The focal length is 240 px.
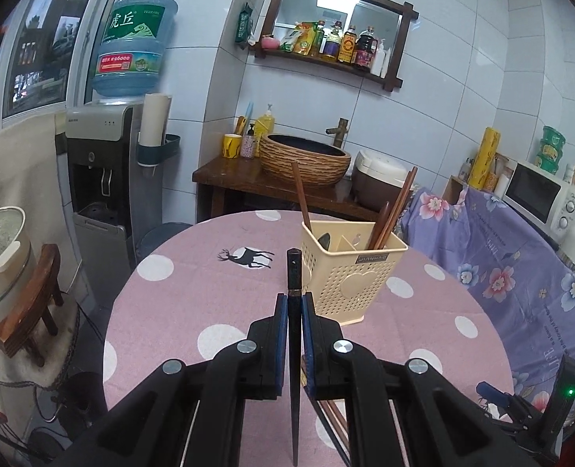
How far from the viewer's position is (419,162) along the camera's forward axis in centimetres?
118.3

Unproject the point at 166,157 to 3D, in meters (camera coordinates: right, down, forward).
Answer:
(-0.409, -0.255, 0.714)

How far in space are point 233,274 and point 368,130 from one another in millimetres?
1074

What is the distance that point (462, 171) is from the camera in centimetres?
113.5

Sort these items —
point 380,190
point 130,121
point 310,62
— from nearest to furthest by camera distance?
1. point 130,121
2. point 380,190
3. point 310,62

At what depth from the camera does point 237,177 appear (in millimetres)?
866

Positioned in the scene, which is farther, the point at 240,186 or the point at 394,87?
the point at 394,87

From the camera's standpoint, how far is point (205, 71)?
69.6 cm

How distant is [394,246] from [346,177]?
2.952 ft

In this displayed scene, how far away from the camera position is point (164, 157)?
2.310 feet

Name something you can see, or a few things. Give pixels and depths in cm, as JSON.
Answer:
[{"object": "utensil holder", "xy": [353, 274], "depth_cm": 29.0}, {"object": "dark chopstick", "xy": [294, 352], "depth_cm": 11.9}, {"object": "table", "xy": [184, 301], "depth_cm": 33.8}]

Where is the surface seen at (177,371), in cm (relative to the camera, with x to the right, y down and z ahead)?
(-3.5, 4.3, 6.2)

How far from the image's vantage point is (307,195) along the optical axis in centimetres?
84.1

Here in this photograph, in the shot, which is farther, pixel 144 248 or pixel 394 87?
pixel 394 87

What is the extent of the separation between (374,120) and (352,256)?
3.613ft

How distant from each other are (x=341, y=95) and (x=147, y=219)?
1.06m

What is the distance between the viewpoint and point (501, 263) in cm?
69.1

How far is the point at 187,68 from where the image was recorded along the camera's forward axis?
68.6 cm
